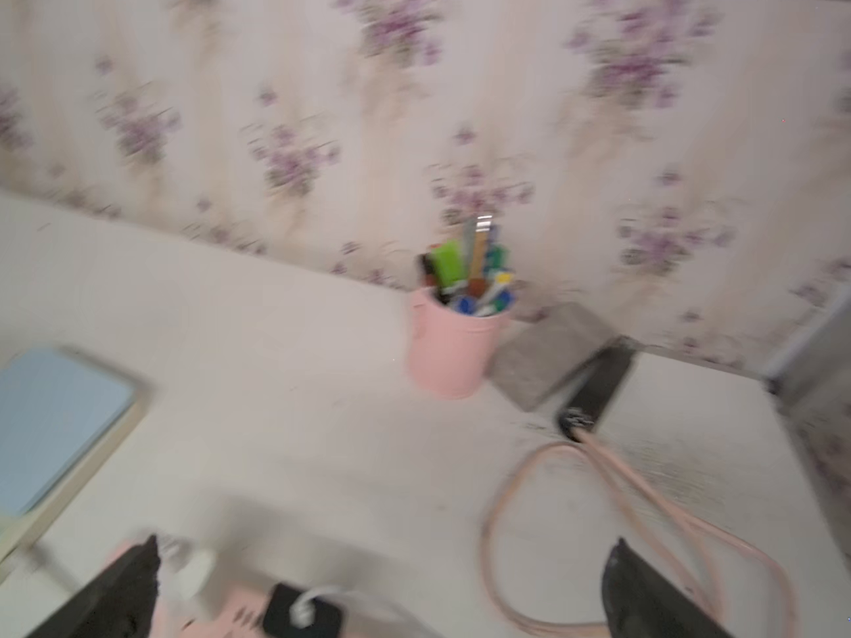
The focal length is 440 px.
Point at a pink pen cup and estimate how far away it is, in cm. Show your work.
Pixel: (453, 342)
Edge pixels: (410, 337), (490, 358)
Size in the image = √((490 − 410)² + (358 − 337)²) = 83 px
Actual size ≈ 8.1 cm
Depth = focal length × actual size / size in the image = 440 × 8.1 / 83 = 42.9 cm
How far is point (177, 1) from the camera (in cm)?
48.1
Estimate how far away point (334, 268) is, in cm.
63.5
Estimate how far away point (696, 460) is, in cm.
45.7
